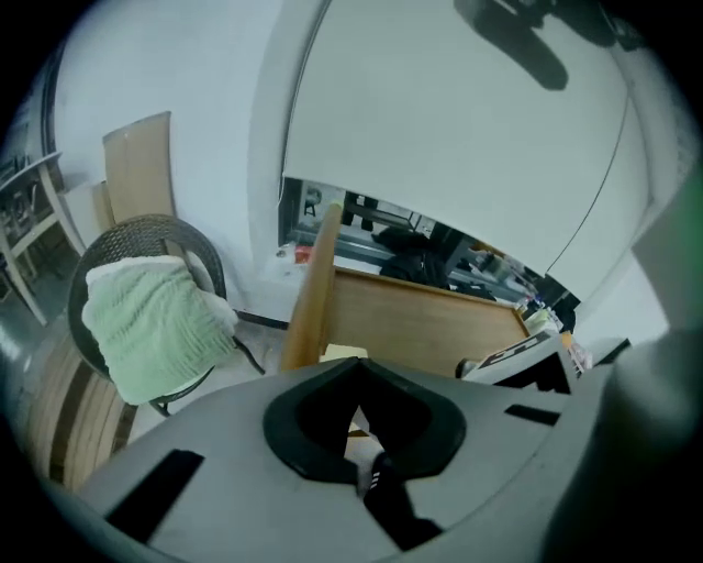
At what distance from the camera does the shelf at pixel column 430, row 324 appear (centimetres)?
Answer:
32.4
I'm wondering how far the shelf at pixel column 430, row 324 is from pixel column 322, row 146. (Unit: centimetres)
Answer:
63.3
Need depth of pixel column 280, row 132 from the camera. (Unit: centimetres)
Answer:
41.8
How far away from the viewer does pixel column 260, row 229 sit (centimetres)?
Answer:
55.0
What is the true 3D distance from pixel column 328, row 141 to pixel column 347, row 245 (centimetres)?
Answer:
51.6
Camera-to-pixel column 328, row 141 range (centimetres)?
Answer:
46.7
